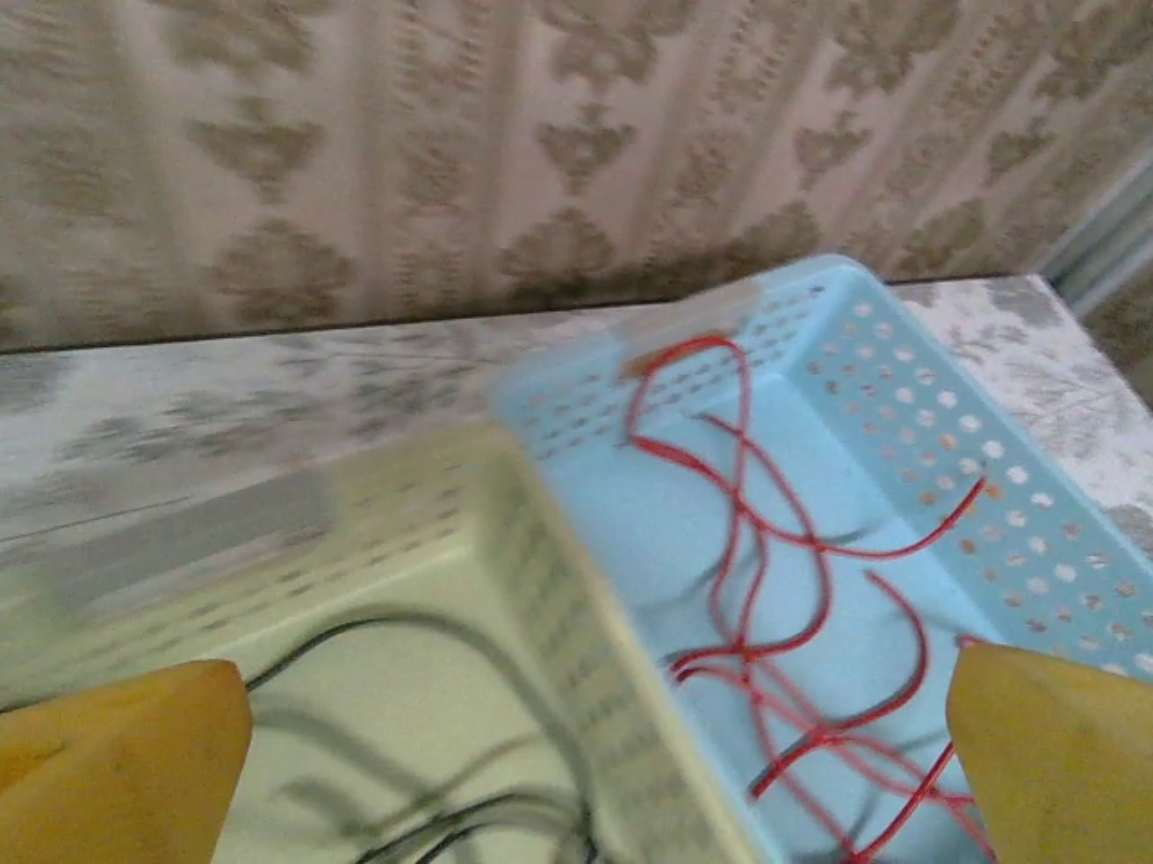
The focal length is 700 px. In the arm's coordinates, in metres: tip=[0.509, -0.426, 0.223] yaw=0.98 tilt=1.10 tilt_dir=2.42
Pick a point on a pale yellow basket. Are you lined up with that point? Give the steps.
Pale yellow basket: at (445, 521)
Spot straight below the gripper: (458, 841)
Error right in the image ~ -0.018 m
Error up in the image ~ 0.107 m
Image right, in the arm's axes = (cos(yaw), sin(yaw)) = (cos(0.98), sin(0.98)) = (0.557, 0.830)
Image up, in the arm's axes = (-sin(yaw), cos(yaw)) = (-0.830, 0.557)
Move = error right * image right + error up * image up = -0.018 * (0.557, 0.830) + 0.107 * (-0.830, 0.557) = (-0.099, 0.045) m
New position = tip + move = (0.509, -0.426) + (-0.099, 0.045) = (0.410, -0.381) m
Distance to move = sqrt((-0.099)**2 + 0.045**2) = 0.109 m
Lined up (within 0.02 m)? 0.109 >= 0.02, so no
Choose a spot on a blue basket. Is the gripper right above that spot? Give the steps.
Blue basket: at (871, 418)
Spot straight below the gripper: (458, 841)
Error right in the image ~ 0.192 m
Error up in the image ~ 0.193 m
Image right, in the arm's axes = (cos(yaw), sin(yaw)) = (cos(0.98), sin(0.98)) = (0.557, 0.830)
Image up, in the arm's axes = (-sin(yaw), cos(yaw)) = (-0.830, 0.557)
Move = error right * image right + error up * image up = 0.192 * (0.557, 0.830) + 0.193 * (-0.830, 0.557) = (-0.053, 0.267) m
New position = tip + move = (0.509, -0.426) + (-0.053, 0.267) = (0.456, -0.159) m
Distance to move = sqrt((-0.053)**2 + 0.267**2) = 0.272 m
Lined up (within 0.02 m)? 0.272 >= 0.02, so no
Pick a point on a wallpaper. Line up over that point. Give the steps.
Wallpaper: at (226, 166)
Spot straight below the gripper: (458, 841)
Error right in the image ~ -0.126 m
Error up in the image ~ 0.229 m
Image right, in the arm's axes = (cos(yaw), sin(yaw)) = (cos(0.98), sin(0.98)) = (0.557, 0.830)
Image up, in the arm's axes = (-sin(yaw), cos(yaw)) = (-0.830, 0.557)
Move = error right * image right + error up * image up = -0.126 * (0.557, 0.830) + 0.229 * (-0.830, 0.557) = (-0.260, 0.023) m
New position = tip + move = (0.509, -0.426) + (-0.260, 0.023) = (0.249, -0.403) m
Distance to move = sqrt((-0.260)**2 + 0.023**2) = 0.261 m
Lined up before moving (within 0.02 m)? 0.261 >= 0.02, so no
